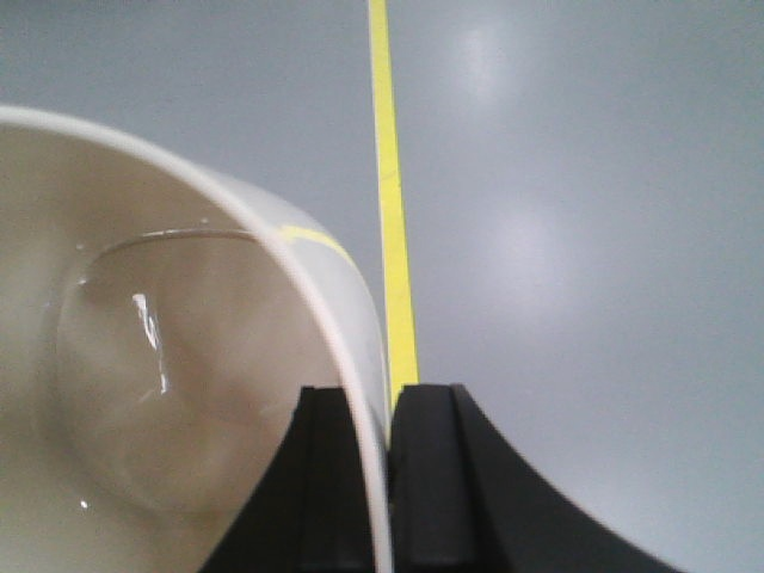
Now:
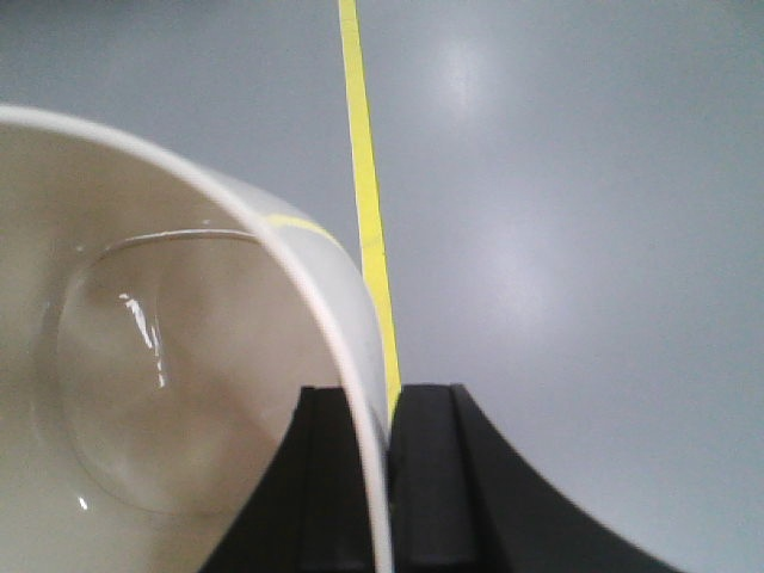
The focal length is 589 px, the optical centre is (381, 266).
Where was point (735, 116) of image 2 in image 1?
[728, 72]
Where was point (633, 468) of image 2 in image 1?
[607, 363]
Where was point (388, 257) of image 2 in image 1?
[400, 188]
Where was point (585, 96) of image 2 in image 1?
[591, 53]
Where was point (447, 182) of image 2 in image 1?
[457, 125]
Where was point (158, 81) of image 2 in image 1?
[196, 36]
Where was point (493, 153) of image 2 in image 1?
[502, 101]
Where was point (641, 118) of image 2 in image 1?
[641, 73]
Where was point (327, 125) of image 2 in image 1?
[350, 75]
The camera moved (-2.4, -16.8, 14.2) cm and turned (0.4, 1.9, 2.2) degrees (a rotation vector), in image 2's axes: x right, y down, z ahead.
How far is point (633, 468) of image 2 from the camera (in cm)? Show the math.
Match in image 1: (607, 363)
Lens distortion: small
Corrected for the turn = (607, 363) rotated by (-0.4, -1.9, -2.2) degrees = (589, 358)
Disparity in y = 358 - 468 = -110 px
Pixels from centre = 358 - 266 = 92 px
Depth = (focal length · move down - pixels from centre · move ahead) / disparity = (589 · (-16.8) - 92 · 14.2) / (-110) = (-9895.2 - 1306.4) / (-110) = -11201.6 / (-110) = 101.8 cm
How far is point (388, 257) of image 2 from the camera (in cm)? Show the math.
Match in image 1: (400, 188)
Lens distortion: small
Corrected for the turn = (400, 188) rotated by (-0.4, -1.9, -2.2) degrees = (378, 192)
Disparity in y = 192 - 257 = -65 px
Pixels from centre = 192 - 266 = -74 px
Depth = (focal length · move down - pixels from centre · move ahead) / disparity = (589 · (-16.8) - (-74) · 14.2) / (-65) = (-9895.2 - (-1050.8)) / (-65) = -8844.4 / (-65) = 136.1 cm
